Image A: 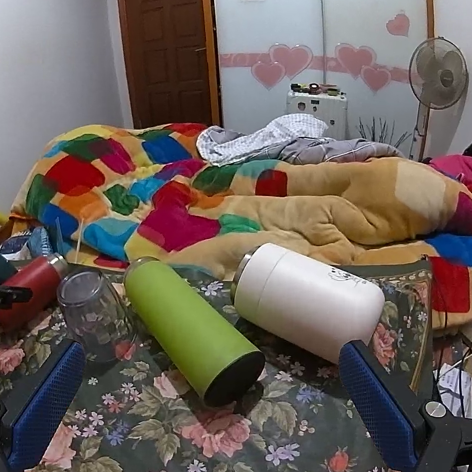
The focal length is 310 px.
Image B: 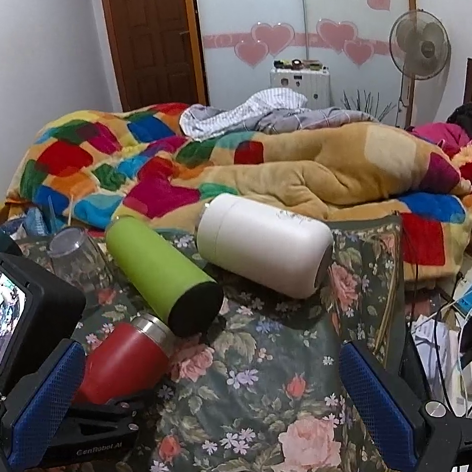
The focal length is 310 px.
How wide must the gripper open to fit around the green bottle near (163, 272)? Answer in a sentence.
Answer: A grasp on the green bottle near (163, 272) requires a jaw opening of about 63 mm.
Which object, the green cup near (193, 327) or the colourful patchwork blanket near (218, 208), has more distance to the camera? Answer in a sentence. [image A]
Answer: Of the green cup near (193, 327) and the colourful patchwork blanket near (218, 208), the more distant from the viewpoint is the colourful patchwork blanket.
